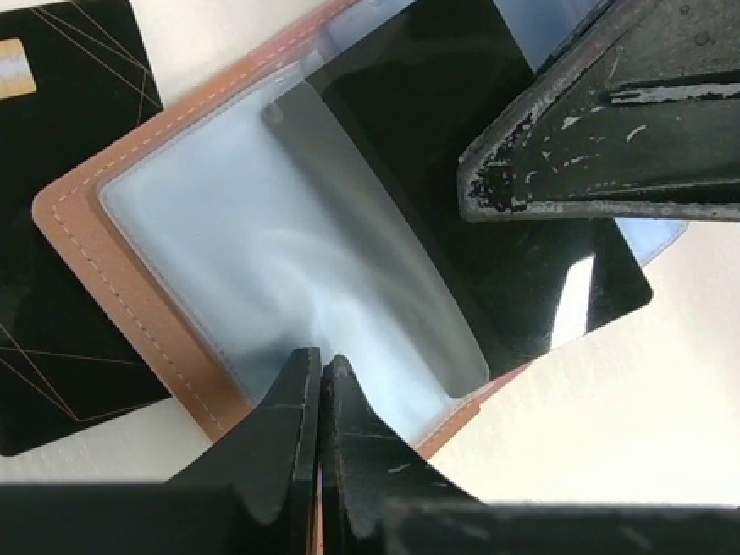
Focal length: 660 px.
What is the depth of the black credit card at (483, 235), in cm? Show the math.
Actual size ≈ 8.5 cm
Endpoints: (366, 36), (550, 348)
Size in the image = √((550 - 366)² + (348 - 36)²) = 362 px
Depth = focal length × actual size / size in the image = 660 × 8.5 / 362 = 15.5 cm
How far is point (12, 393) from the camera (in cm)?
13.2
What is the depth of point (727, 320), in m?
0.21
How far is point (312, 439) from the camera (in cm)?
9.6
